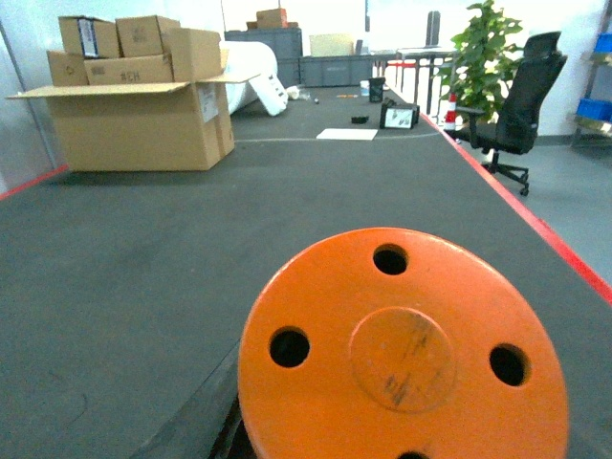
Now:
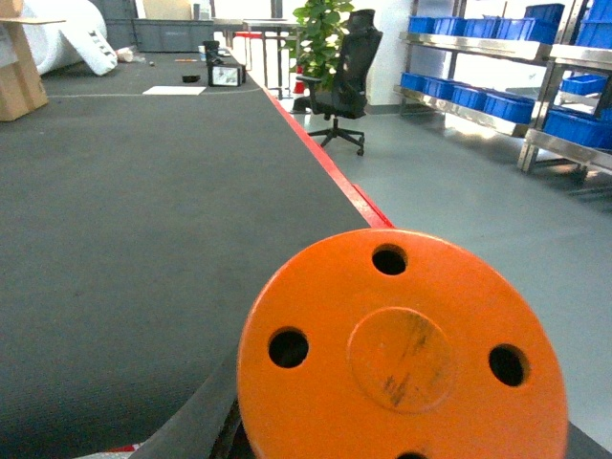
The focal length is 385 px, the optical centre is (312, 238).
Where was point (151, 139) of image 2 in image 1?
[338, 198]
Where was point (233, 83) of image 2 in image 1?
[406, 126]
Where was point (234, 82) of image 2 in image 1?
[407, 124]
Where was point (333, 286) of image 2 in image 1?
moved
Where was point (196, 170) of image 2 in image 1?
hidden
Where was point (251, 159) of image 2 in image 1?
[460, 236]
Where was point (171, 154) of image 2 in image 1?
[364, 222]
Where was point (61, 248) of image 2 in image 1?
hidden
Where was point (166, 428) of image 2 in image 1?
on the gripper
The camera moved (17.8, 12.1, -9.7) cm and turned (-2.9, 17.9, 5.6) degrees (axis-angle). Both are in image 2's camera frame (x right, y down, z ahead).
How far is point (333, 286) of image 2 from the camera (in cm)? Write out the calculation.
Same point in image 1: it moved, so can't triangulate
Depth: about 7.8 cm
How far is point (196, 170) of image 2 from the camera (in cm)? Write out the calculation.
Same point in image 1: hidden, so can't triangulate
Depth: about 79.6 cm
